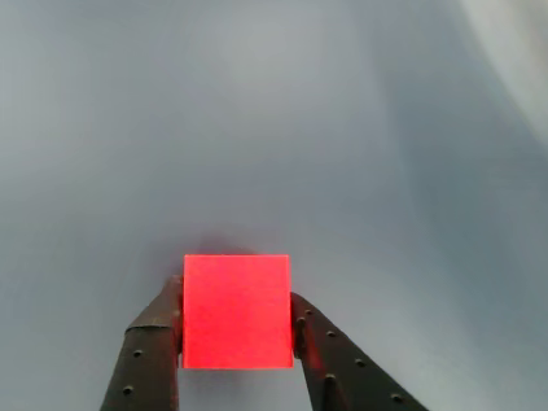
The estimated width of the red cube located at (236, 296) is 32 mm.
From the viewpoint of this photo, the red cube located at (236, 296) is 136 mm away.
